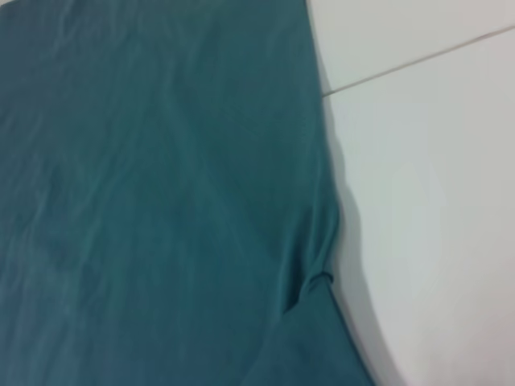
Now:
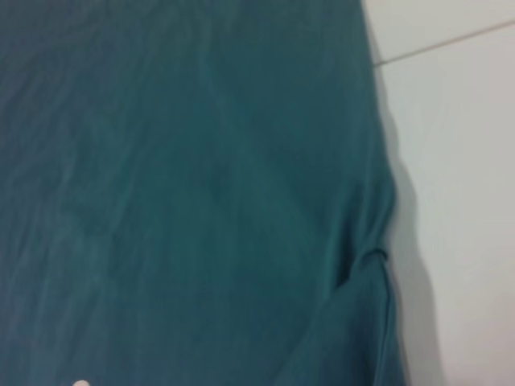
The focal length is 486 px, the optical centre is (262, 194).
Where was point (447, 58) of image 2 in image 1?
[387, 86]
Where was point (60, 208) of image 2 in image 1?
[34, 242]
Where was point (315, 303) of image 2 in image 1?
[268, 326]
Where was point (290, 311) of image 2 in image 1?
[245, 334]
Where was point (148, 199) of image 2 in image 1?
[115, 230]
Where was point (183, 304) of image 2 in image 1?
[148, 331]
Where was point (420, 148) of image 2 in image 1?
[363, 173]
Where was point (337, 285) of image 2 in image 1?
[287, 308]
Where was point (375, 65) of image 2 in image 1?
[324, 95]
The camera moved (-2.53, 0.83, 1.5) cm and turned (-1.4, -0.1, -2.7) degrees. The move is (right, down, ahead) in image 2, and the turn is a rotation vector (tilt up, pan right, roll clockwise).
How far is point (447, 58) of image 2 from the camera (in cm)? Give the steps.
Match in image 1: (387, 86)
Lens distortion: small
Without the rotation = (387, 86) rotated by (1.4, 0.1, 2.7) degrees = (394, 80)
Shift in x = 394 - 447 = -53 px
Pixels from centre = 394 - 262 = 132 px
Depth = (focal length * move right - pixels from centre * move ahead) / shift = (486 * (-2.53) - 132 * 1.5) / (-53) = (-1229.58 - 198) / (-53) = -1427.58 / (-53) = 26.9 cm
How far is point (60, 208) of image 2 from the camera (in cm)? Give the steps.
Match in image 1: (34, 242)
Lens distortion: small
Without the rotation = (34, 242) rotated by (1.4, 0.1, 2.7) degrees = (34, 219)
Shift in x = 34 - 60 = -26 px
Pixels from centre = 34 - 262 = -228 px
Depth = (focal length * move right - pixels from centre * move ahead) / shift = (486 * (-2.53) - (-228) * 1.5) / (-26) = (-1229.58 - (-342)) / (-26) = -887.58 / (-26) = 34.1 cm
